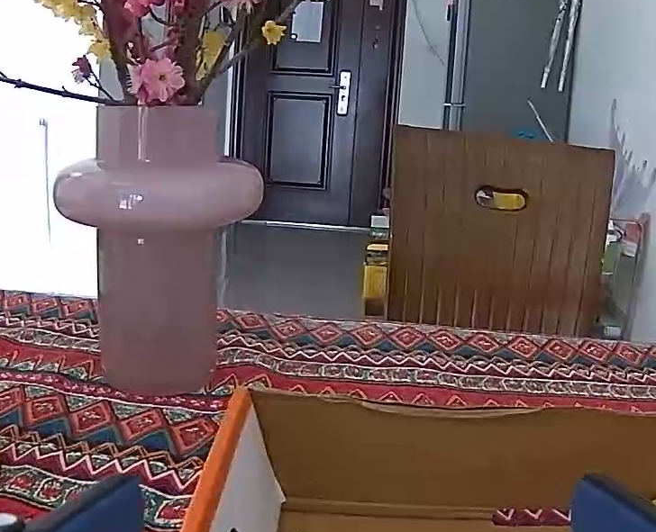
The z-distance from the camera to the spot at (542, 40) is 9ft.
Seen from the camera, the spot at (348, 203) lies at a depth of 16ft.
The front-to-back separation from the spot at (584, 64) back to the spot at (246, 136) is 7ft.
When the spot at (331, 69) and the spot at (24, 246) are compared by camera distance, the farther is the spot at (331, 69).
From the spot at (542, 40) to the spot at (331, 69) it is 7ft.
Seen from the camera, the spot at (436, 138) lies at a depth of 4ft.
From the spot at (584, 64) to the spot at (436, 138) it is 6ft.
